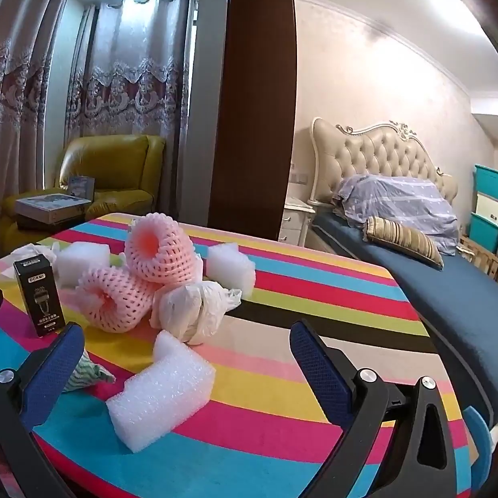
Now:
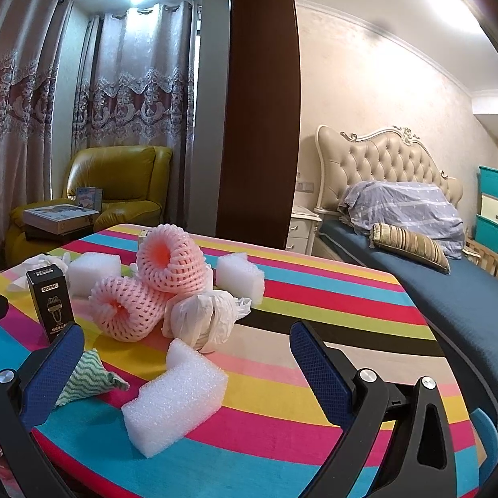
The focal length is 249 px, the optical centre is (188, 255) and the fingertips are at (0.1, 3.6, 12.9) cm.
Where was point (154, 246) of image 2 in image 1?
[142, 235]
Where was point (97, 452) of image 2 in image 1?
[84, 447]
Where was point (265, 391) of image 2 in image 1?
[254, 385]
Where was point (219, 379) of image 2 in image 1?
[206, 372]
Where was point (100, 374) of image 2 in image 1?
[86, 366]
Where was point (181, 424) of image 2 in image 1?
[167, 418]
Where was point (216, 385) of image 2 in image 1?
[203, 379]
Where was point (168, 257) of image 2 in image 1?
[156, 247]
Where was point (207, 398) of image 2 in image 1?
[194, 392]
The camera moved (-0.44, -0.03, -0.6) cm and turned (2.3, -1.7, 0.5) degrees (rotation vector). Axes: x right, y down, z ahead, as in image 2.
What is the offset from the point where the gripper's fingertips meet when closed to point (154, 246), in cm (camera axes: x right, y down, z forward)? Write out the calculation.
Same point in image 1: (142, 235)
Lens distortion: small
Without the rotation = (142, 235) rotated by (-2.3, 1.7, -0.5) degrees = (150, 245)
Disparity in x = 150 - 154 = -4 px, too small to triangulate
Depth ≈ 28.4 cm
Right of the camera = (x - centre x) × depth / focal length = (154 - 188) × 28.4 / 249 = -3.9 cm
Down from the camera = (y - centre y) × depth / focal length = (246 - 255) × 28.4 / 249 = -1.0 cm
Offset = (right, down, depth) - fingertips = (-3.9, -1.0, 28.4) - (0.1, 3.6, 12.9) = (-4.0, -4.6, 15.5) cm
Would the fingertips close on that exact spot? no
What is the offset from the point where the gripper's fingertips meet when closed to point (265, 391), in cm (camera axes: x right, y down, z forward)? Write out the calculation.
Same point in image 1: (254, 385)
Lens distortion: too large to triangulate
Depth ≈ 20.9 cm
Right of the camera ≈ 7.5 cm
Down from the camera ≈ 13.3 cm
Offset = (right, down, depth) - fingertips = (7.5, 13.3, 20.9) - (0.1, 3.6, 12.9) = (7.4, 9.7, 8.0) cm
Would the fingertips close on that exact spot? no
